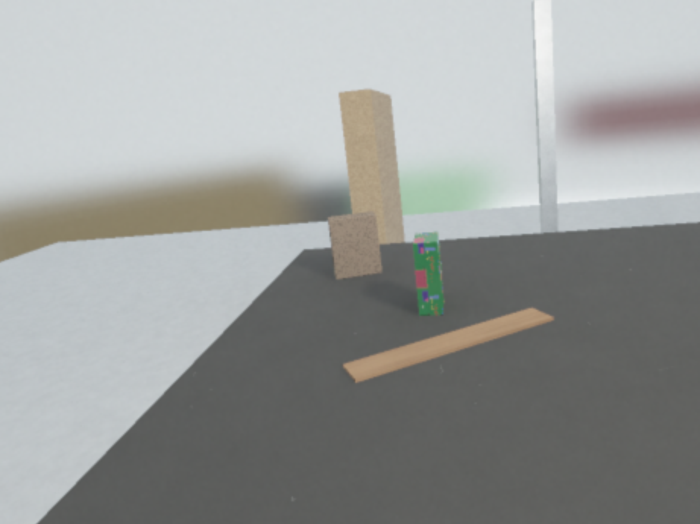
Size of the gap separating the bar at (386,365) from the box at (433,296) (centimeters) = 4.8
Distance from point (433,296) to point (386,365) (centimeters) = 12.6
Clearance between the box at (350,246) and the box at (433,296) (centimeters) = 13.6
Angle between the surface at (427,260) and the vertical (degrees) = 0
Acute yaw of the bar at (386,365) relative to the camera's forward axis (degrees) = 71
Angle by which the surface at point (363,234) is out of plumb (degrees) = 0
